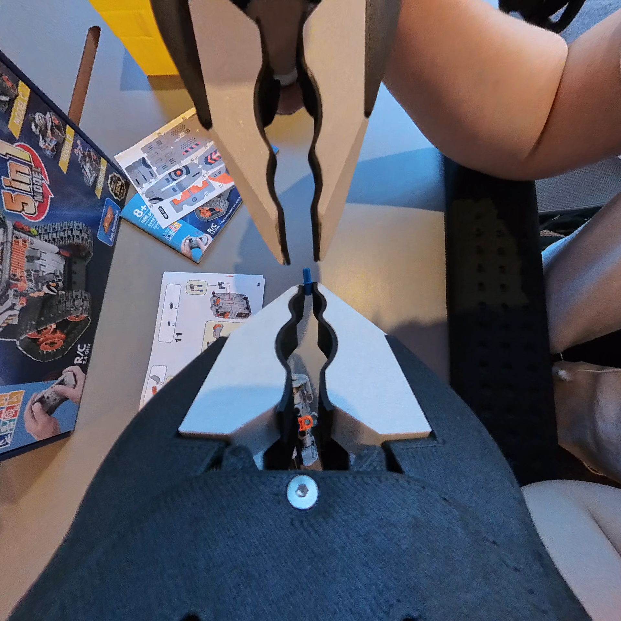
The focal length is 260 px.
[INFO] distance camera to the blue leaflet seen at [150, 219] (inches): 13
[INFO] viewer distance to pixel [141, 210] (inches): 13
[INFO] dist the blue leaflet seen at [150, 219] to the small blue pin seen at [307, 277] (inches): 11
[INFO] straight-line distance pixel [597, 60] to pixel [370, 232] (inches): 8
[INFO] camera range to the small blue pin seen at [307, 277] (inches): 6
